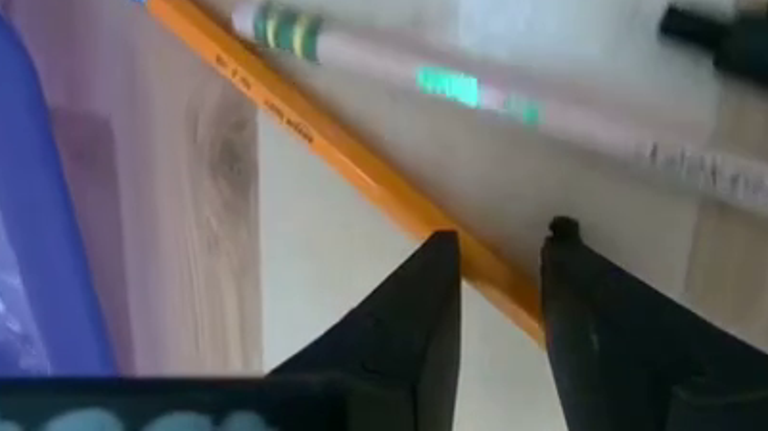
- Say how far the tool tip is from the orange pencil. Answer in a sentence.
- The gap from the gripper tips to the orange pencil is around 0.4 centimetres.
